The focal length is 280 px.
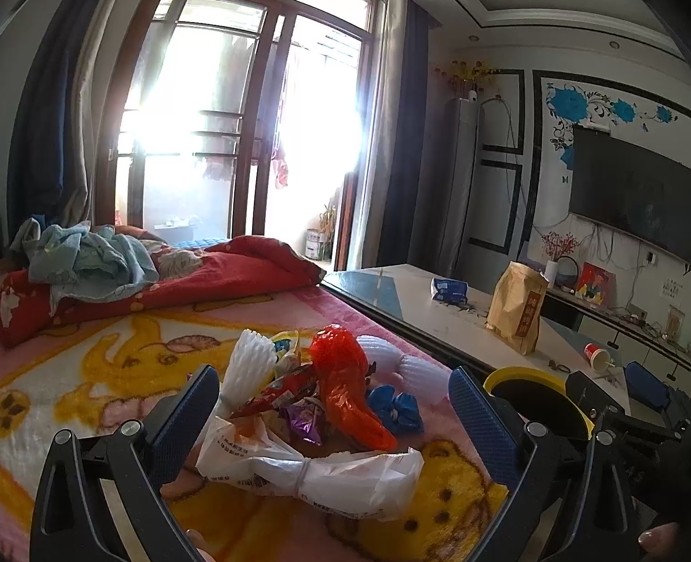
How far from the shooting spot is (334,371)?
0.802ft

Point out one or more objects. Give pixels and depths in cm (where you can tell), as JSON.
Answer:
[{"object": "white plastic bag", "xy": [310, 472], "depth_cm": 16.4}, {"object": "purple wrapper", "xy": [305, 419], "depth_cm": 22.6}, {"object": "red plastic bag", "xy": [342, 380], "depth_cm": 23.7}, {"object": "blue wrapper", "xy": [395, 405], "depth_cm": 27.1}, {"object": "pink cartoon blanket", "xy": [85, 380]}, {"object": "red snack packet", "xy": [278, 394], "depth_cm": 23.6}]

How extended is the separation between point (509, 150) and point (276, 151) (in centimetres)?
202.9

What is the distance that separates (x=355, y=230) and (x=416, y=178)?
65.6 cm

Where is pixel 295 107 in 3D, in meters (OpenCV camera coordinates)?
(-0.428, -1.544, 2.135)

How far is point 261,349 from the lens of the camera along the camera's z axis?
24.3cm

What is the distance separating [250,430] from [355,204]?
1996 millimetres

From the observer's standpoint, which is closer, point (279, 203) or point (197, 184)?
point (197, 184)

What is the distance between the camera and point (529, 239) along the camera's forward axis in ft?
6.541

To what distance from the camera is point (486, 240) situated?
231.2 cm

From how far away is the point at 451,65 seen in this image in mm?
2007

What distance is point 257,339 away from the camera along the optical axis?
0.246 meters

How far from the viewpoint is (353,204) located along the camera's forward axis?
6.821ft

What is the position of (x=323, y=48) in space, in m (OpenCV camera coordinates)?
(-0.206, -2.506, 2.262)

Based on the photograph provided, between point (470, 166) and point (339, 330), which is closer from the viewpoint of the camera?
point (339, 330)

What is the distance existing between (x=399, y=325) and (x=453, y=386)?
0.796 meters

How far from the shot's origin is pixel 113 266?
1.304ft

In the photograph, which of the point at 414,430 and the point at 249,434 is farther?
the point at 414,430
